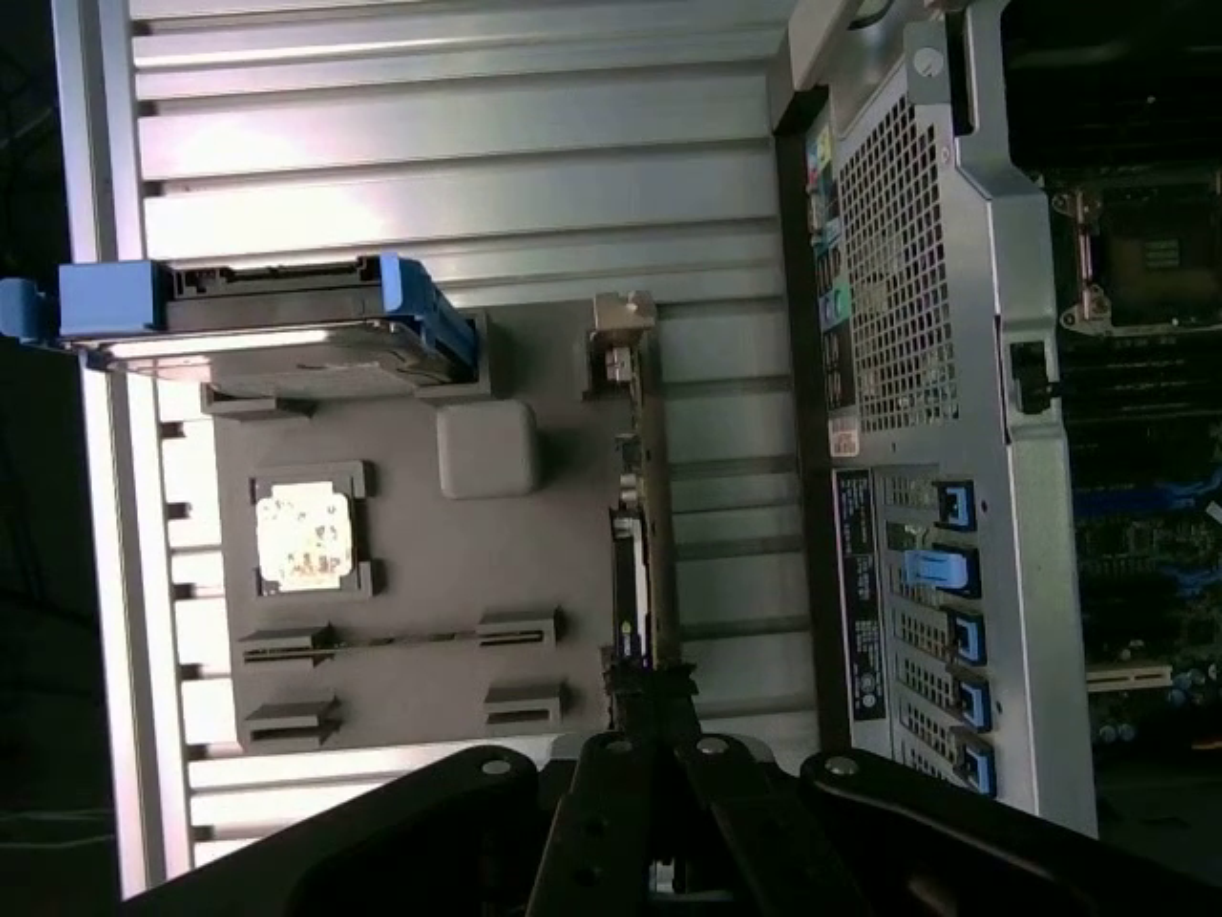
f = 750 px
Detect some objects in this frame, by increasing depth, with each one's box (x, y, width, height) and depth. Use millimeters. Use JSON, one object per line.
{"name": "gray square block", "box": [437, 399, 101, 102], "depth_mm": 224}
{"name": "silver computer case", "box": [787, 0, 309, 833], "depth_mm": 230}
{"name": "silver CPU chip", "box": [256, 481, 97, 111], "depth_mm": 346}
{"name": "computer motherboard", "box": [1043, 166, 179, 592], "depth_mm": 354}

